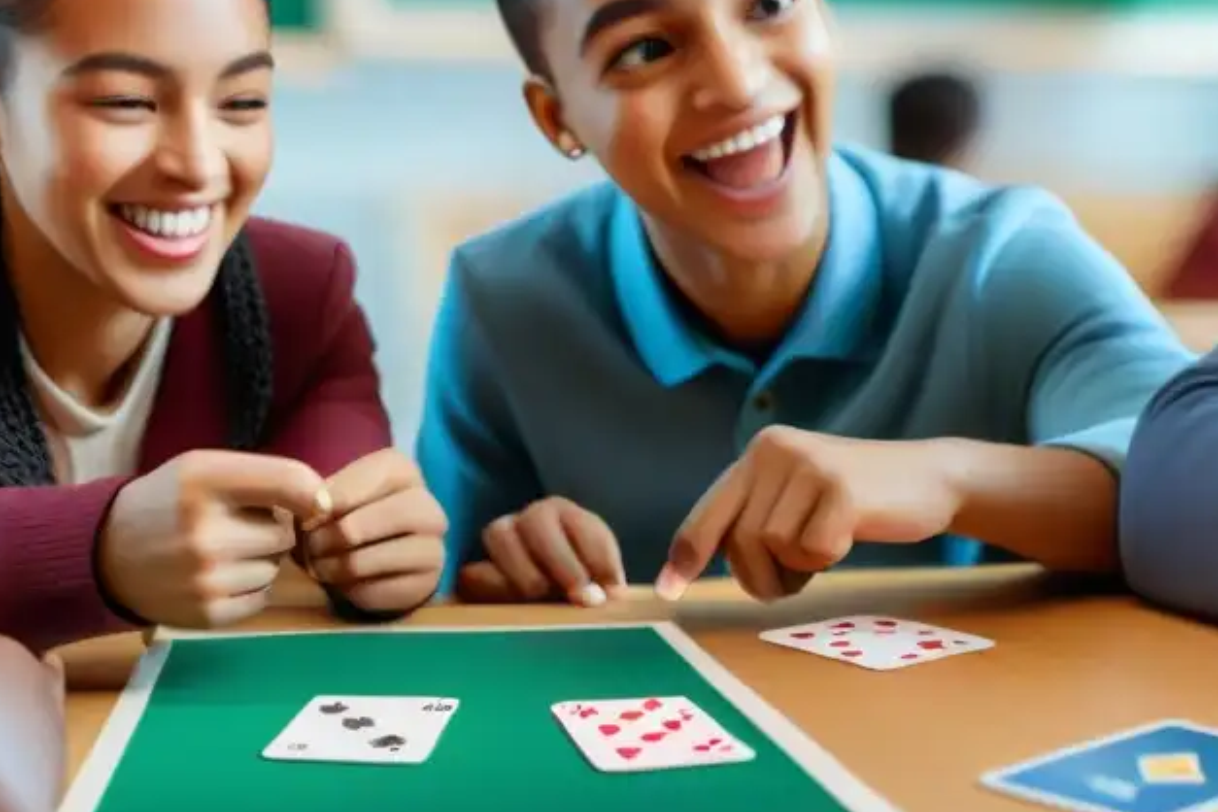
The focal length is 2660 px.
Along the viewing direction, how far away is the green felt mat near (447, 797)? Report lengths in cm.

About 88.9 centimeters

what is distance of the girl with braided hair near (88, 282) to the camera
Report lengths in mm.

About 1240 millimeters

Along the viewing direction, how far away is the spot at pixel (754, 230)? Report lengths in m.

About 1.342 meters

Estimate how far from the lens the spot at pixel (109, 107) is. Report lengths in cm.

About 114.7 centimeters

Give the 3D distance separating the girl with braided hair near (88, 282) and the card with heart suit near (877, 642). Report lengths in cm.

About 41.0 centimeters

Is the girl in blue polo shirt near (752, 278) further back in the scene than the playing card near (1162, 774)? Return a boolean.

True

